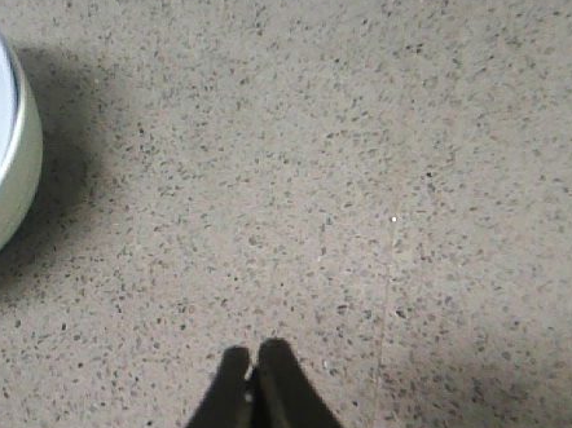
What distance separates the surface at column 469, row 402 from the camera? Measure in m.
approx. 0.228 m

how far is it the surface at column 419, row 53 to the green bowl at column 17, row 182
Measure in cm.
approx. 18.2 cm

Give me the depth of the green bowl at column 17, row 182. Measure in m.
approx. 0.232 m

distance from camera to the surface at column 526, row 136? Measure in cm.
approx. 27.0 cm

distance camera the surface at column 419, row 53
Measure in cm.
approx. 29.3 cm

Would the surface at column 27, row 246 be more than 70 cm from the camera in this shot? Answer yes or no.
no

